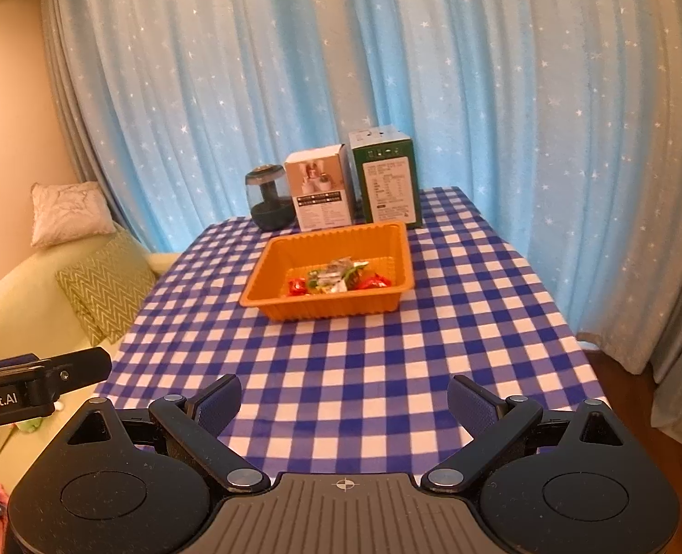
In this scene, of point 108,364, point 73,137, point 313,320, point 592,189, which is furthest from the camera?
point 73,137

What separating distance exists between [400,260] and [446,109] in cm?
54.3

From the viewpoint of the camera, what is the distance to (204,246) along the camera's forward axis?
36.49 inches

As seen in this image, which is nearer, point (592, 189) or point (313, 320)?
point (313, 320)

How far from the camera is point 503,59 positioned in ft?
2.387

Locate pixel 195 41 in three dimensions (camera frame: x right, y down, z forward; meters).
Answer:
(-0.508, -0.832, 0.915)

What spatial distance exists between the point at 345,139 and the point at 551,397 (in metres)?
0.835

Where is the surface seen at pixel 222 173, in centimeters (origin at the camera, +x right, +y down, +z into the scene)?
(-45.3, -40.1, 122.9)

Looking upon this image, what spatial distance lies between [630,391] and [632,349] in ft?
0.589

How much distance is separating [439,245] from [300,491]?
0.659m

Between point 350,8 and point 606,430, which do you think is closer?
point 606,430

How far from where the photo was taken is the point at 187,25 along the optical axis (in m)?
0.875

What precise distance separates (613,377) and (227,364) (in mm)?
1474

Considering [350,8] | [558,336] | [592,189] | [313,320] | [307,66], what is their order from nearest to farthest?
[558,336] < [313,320] < [350,8] < [592,189] < [307,66]

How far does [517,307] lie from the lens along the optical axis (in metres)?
0.485

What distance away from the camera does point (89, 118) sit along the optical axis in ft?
3.884

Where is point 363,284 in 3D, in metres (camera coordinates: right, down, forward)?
(0.037, 0.012, 0.570)

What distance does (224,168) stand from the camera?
1213 millimetres

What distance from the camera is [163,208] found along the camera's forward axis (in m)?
1.435

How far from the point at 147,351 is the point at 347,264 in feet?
1.377

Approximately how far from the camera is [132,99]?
1138mm

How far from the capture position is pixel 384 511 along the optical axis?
4.7cm

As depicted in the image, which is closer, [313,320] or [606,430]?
[606,430]
